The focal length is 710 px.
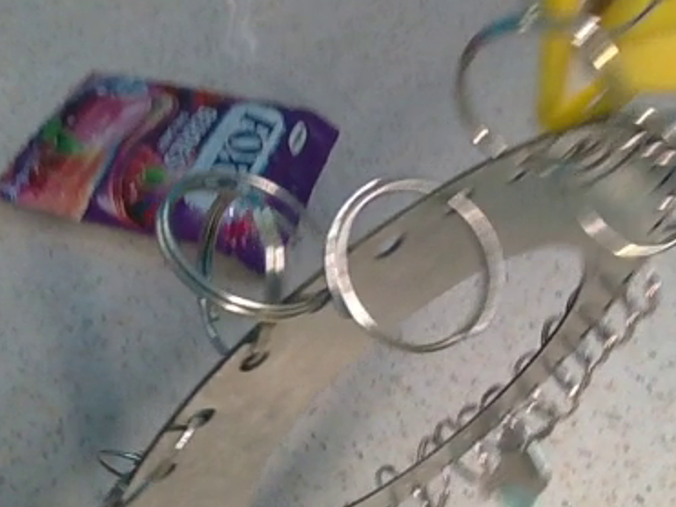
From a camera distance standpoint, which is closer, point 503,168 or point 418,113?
point 503,168

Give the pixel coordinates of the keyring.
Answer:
(235, 433)

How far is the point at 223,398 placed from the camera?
0.106 meters

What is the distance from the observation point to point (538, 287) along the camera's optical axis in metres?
0.374

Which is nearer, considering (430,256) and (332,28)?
(430,256)

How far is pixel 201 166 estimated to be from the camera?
0.389 meters

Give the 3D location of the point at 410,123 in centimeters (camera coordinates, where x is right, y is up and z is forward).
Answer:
(4.9, 8.6, 47.4)

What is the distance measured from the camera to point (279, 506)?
0.942ft

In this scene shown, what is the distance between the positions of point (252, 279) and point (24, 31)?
29.5cm

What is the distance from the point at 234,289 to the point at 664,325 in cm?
22.4

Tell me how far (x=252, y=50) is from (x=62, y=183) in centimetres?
19.9

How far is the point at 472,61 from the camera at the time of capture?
0.530 m

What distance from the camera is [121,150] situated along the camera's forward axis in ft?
1.289

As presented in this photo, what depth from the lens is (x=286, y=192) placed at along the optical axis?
1.253 ft

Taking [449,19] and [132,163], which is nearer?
[132,163]

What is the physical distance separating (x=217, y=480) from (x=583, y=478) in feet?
0.740

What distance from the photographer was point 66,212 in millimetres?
382

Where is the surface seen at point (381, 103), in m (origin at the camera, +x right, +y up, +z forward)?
(0.031, 0.101, 0.489)
